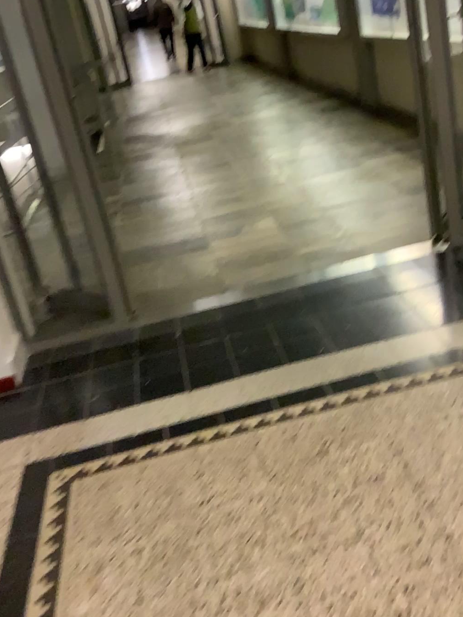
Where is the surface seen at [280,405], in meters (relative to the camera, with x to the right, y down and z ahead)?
(0.18, 0.35, 2.66)

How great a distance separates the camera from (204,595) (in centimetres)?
192

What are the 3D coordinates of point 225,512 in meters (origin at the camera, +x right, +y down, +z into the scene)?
(-0.02, 0.59, 2.20)

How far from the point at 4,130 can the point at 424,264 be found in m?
2.13

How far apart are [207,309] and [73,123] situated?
1053 mm

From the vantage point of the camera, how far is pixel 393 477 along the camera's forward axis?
2169 millimetres

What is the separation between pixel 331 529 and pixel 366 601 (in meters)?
0.27

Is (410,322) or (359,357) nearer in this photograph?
(359,357)

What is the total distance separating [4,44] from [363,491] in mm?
2295

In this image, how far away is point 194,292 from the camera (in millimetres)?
3940

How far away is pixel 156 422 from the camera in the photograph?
2718mm

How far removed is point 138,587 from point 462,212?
9.29ft

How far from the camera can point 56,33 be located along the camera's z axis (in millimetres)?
3174

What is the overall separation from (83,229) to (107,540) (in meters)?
1.74

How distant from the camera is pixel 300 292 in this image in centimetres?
350

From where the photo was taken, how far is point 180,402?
2.81m

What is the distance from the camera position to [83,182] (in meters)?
3.39

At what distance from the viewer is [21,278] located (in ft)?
11.5

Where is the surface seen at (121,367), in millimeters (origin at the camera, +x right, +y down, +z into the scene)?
(-471, 252, 3201)
